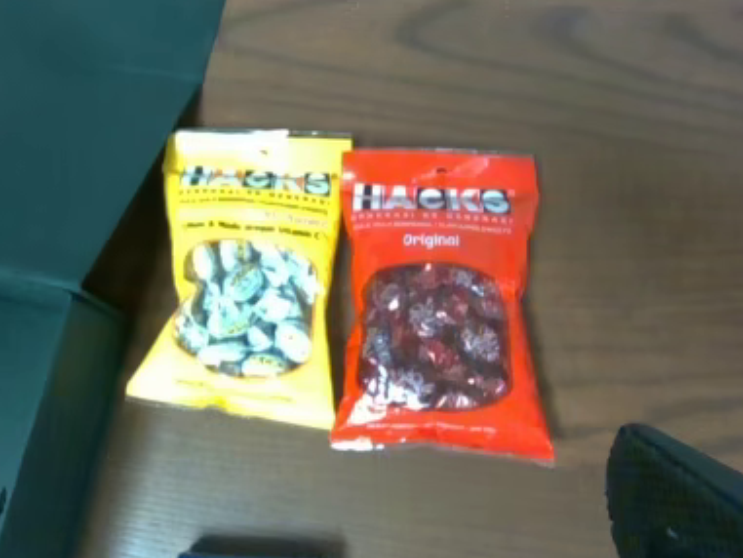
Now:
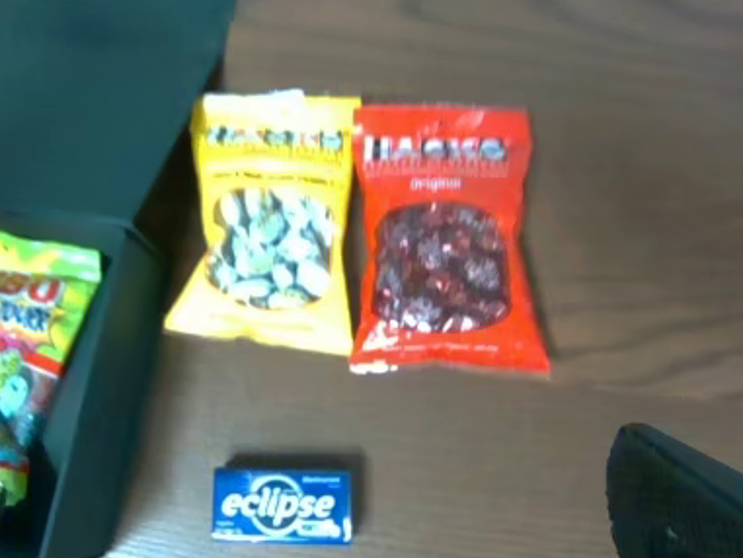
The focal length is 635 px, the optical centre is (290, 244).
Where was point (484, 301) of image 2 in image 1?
[482, 376]
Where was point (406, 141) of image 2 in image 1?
[400, 190]
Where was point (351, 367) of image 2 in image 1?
[333, 444]
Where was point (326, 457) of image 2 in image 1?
[301, 543]
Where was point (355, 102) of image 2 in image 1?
[345, 144]
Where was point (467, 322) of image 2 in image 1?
[462, 400]
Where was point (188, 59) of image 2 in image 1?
[162, 90]
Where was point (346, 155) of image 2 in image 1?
[333, 203]
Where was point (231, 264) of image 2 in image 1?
[201, 324]
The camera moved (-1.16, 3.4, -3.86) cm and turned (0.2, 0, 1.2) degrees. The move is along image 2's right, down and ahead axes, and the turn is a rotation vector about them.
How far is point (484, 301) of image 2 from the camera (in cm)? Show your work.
Same point in image 1: (482, 376)
Lens distortion: small
Without the rotation = (482, 376) rotated by (-0.2, 0, -1.2) degrees = (485, 374)
Disparity in y = 374 - 301 = 73 px
Pixels from centre = 374 - 244 = 130 px
Depth = (focal length * move down - pixels from centre * move ahead) / disparity = (635 * 3.4 - 130 * (-3.86)) / 73 = (2159 - (-501.8)) / 73 = 2660.8 / 73 = 36.4 cm
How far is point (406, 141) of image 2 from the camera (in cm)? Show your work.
Same point in image 1: (400, 190)
Lens distortion: small
Without the rotation = (400, 190) rotated by (-0.2, 0, -1.2) degrees = (399, 190)
Disparity in y = 190 - 141 = 49 px
Pixels from centre = 190 - 244 = -54 px
Depth = (focal length * move down - pixels from centre * move ahead) / disparity = (635 * 3.4 - (-54) * (-3.86)) / 49 = (2159 - 208.44) / 49 = 1950.56 / 49 = 39.8 cm
